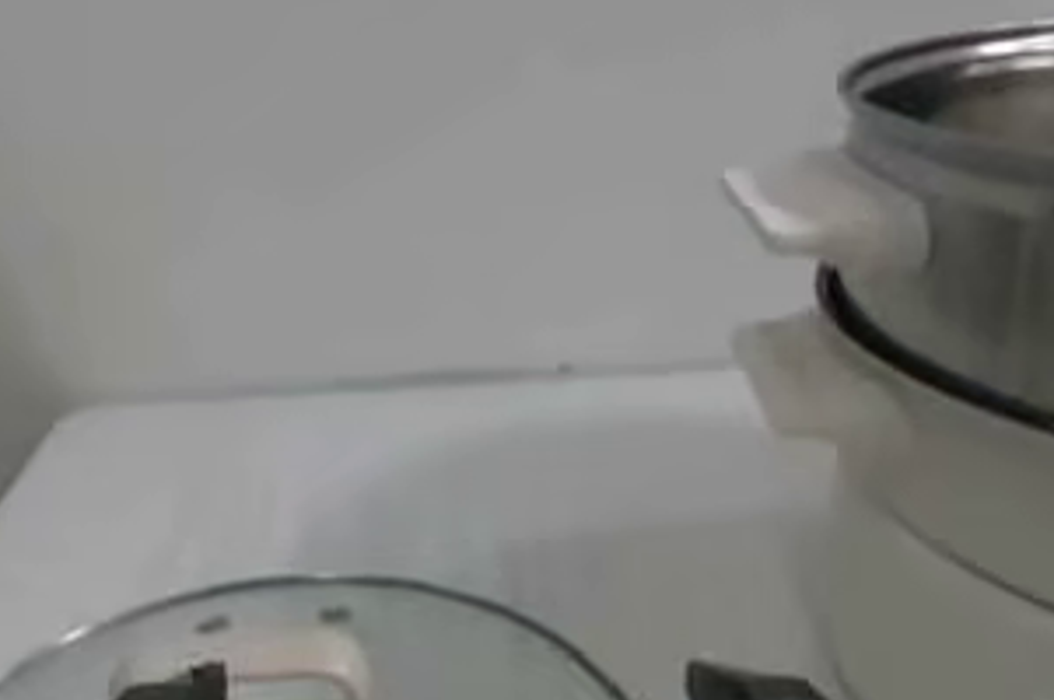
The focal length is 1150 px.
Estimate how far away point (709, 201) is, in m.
0.68
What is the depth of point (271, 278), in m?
0.71
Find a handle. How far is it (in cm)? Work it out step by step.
Location: (828, 215)
Endpoints: (731, 202), (924, 215)
Apparent size = √((924 - 731)² + (215 - 202)²) = 193 px
True size ≈ 5.8 cm
Distance from the camera = focal length × true size / apparent size = 1150 × 5.8 / 193 = 34.6 cm
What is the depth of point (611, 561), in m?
0.53
